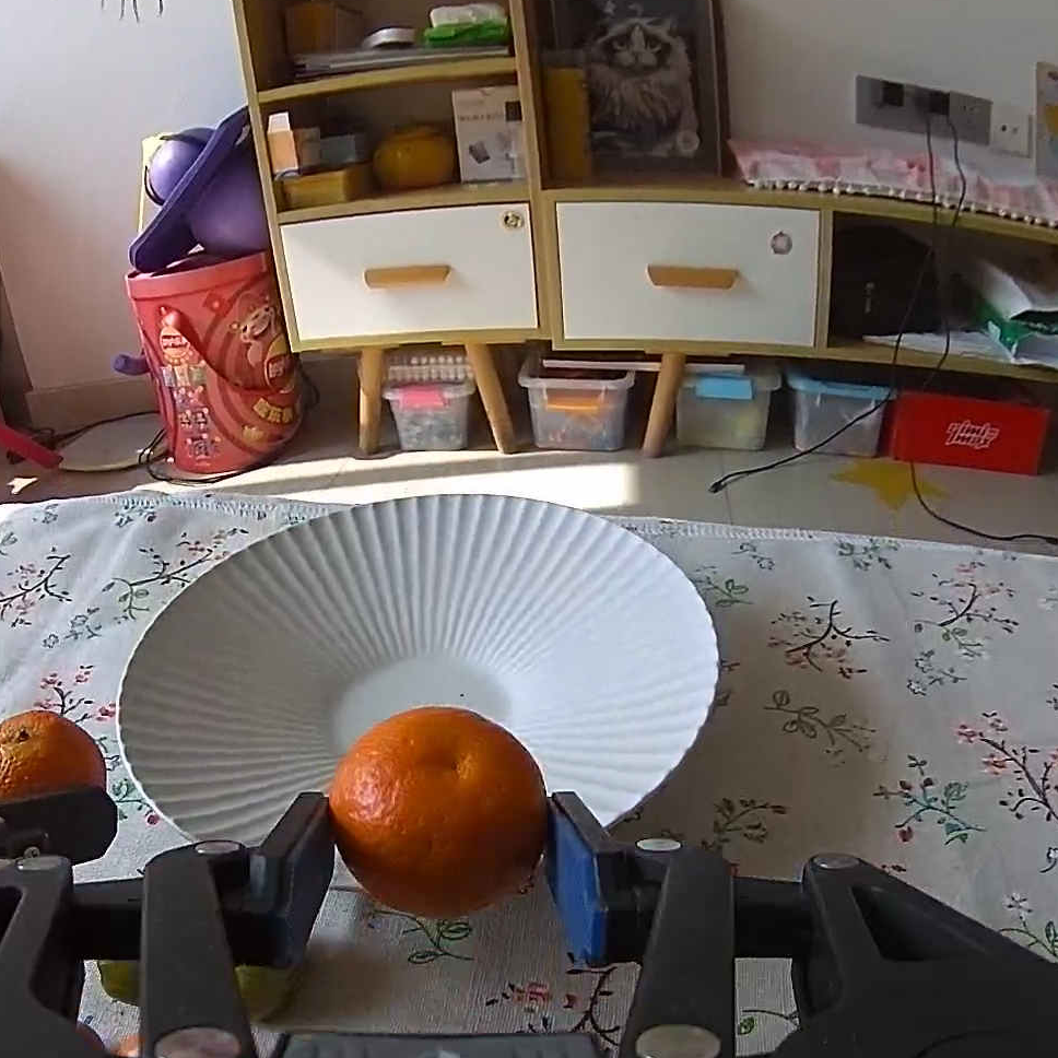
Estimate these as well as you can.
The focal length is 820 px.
Prompt: In the photo, is the white ribbed plate near <537, 615> further right or further left than the floral-printed cloth near <1022, 735>?
Response: left

Prompt: Which way, left or right, should the orange near <439, 798> be dragged across the image to reach the floral-printed cloth near <1022, 735>?
Response: right

Prompt: width of the orange near <439, 798> more than 5 cm? Reply YES or NO.
Response: NO

Prompt: Which vertical direction in the frame gets the orange near <439, 798> over to the white ribbed plate near <537, 615>?
Response: up

Prompt: When the orange near <439, 798> is the comparison point, does the floral-printed cloth near <1022, 735> sit closer to the camera or farther from it?
Response: farther

Prompt: Against the orange near <439, 798>, is the white ribbed plate near <537, 615> farther from or nearer to the camera? Reply farther or closer.
Response: farther

